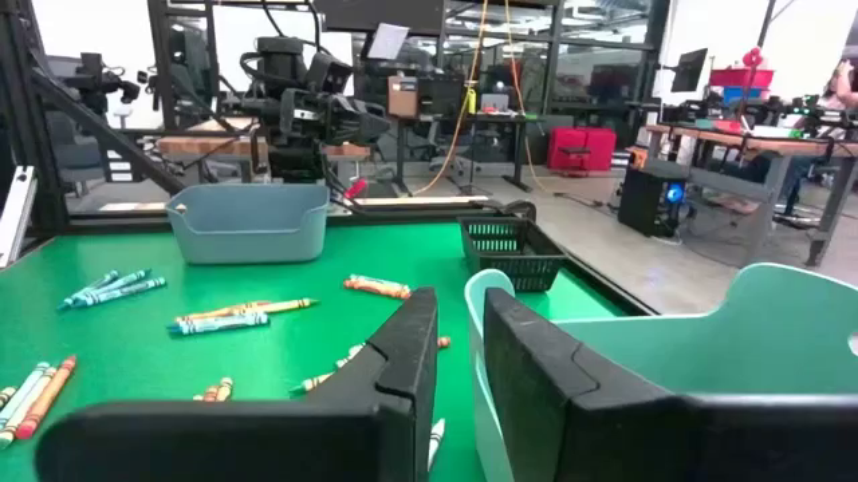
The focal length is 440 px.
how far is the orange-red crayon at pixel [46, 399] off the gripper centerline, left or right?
292 millimeters to the left
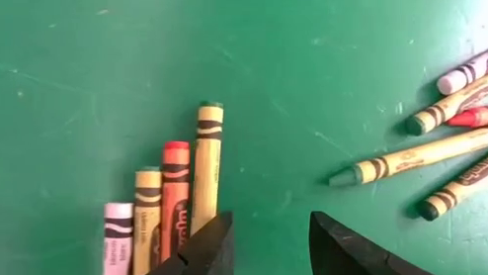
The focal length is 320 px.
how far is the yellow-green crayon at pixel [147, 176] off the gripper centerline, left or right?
44 millimeters to the left
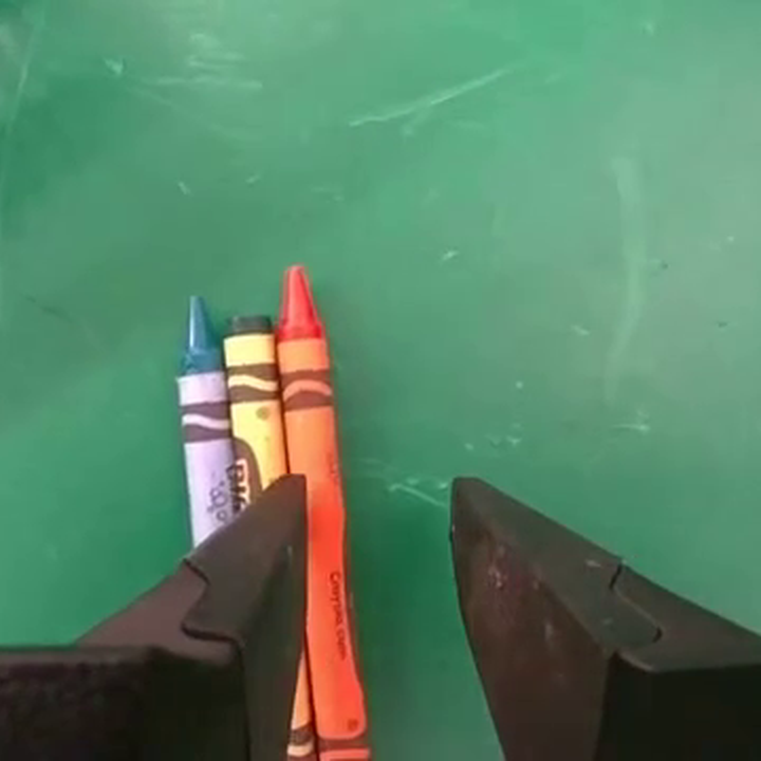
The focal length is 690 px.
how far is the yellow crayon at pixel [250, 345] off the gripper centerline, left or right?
22 millimeters to the left
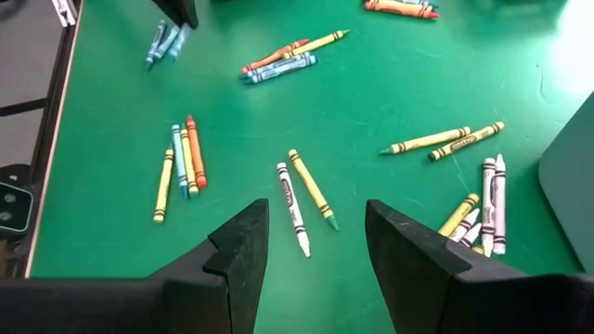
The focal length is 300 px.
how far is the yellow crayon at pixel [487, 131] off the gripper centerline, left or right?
173 millimeters to the right
